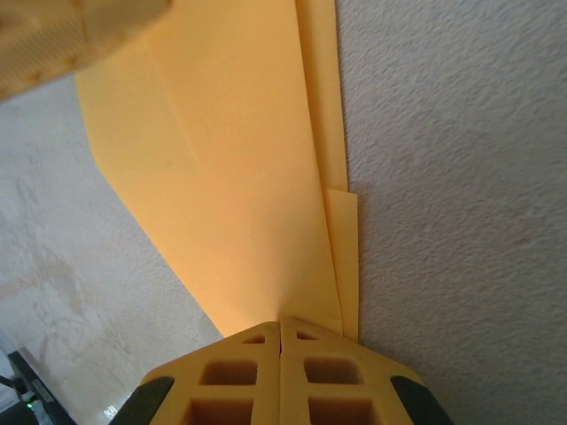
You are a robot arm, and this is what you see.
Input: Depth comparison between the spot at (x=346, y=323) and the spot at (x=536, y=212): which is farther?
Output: The spot at (x=346, y=323) sits farther back.
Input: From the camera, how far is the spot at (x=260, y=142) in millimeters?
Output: Roughly 77 mm from the viewpoint.
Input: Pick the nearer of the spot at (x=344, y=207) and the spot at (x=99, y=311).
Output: The spot at (x=344, y=207), by the look of it.
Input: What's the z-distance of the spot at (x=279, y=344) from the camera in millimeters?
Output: Roughly 76 mm from the viewpoint.
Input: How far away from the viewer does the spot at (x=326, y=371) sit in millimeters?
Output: Around 73 mm.
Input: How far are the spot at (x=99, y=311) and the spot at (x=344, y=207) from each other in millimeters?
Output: Best guess: 169 mm.
